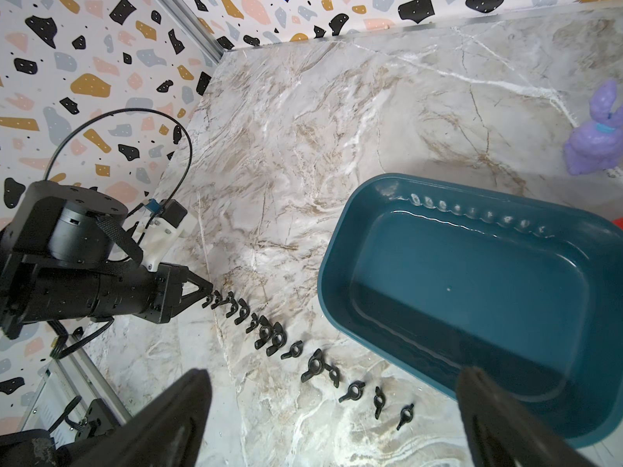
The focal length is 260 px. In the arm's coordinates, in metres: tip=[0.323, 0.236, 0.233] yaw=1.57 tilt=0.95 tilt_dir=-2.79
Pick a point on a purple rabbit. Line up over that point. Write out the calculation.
Purple rabbit: pixel (596, 148)
Spot straight below the gripper: (414, 365)
Gap right in the picture ≈ 0.172 m
Gap up in the picture ≈ 0.163 m
Picture right, in the arm's axes = (cos(yaw), sin(yaw)) = (cos(1.57), sin(1.57)) = (0.001, 1.000)
Picture up, in the arm's axes = (-sin(yaw), cos(yaw)) = (-1.000, 0.001)
Move = gap right × picture right + gap up × picture up = 0.172 × (0.001, 1.000) + 0.163 × (-1.000, 0.001) = (-0.163, 0.172) m
New position = tip + move = (0.323, 0.236) + (-0.163, 0.172) = (0.160, 0.408) m
Length of the move = √((-0.163)² + 0.172²) = 0.237 m
Lined up before the move (within 0.02 m)? 0.237 ≥ 0.02, so no
